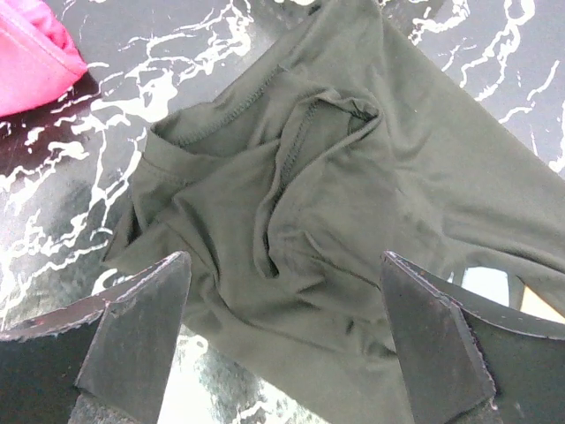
[INFO] farther from camera (the spot at (440, 165) vs the spot at (166, 380)): the spot at (440, 165)
[INFO] depth of the spot at (533, 179): 26.9 cm
[INFO] depth order the spot at (79, 42) vs the spot at (108, 401) - farther: the spot at (79, 42)
[INFO] the spot at (41, 182) camera range: 21.7 cm
[INFO] the spot at (187, 390) depth estimate: 20.9 cm
[INFO] est. distance the spot at (187, 390) to the spot at (166, 380): 10.0 cm
